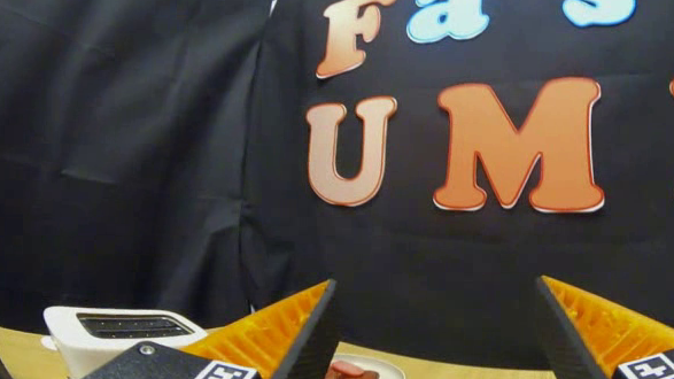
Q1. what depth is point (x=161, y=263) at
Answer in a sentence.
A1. The camera sees point (x=161, y=263) at a depth of 1085mm.

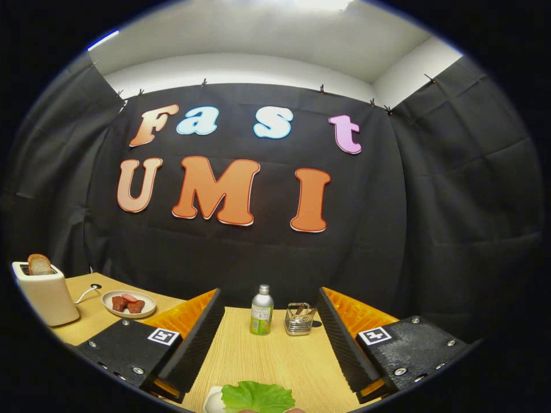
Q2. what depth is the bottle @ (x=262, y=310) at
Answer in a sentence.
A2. The camera sees the bottle @ (x=262, y=310) at a depth of 430mm.

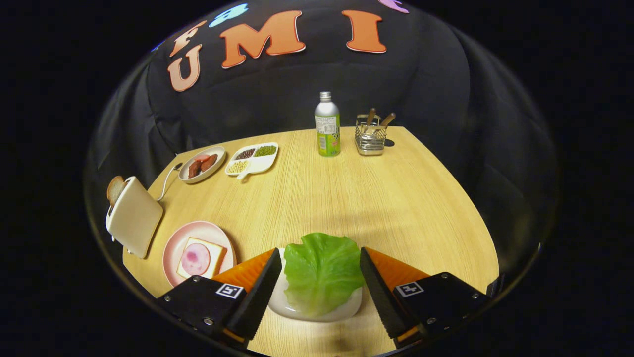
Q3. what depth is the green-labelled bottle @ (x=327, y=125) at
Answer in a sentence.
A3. The camera sees the green-labelled bottle @ (x=327, y=125) at a depth of 368mm.

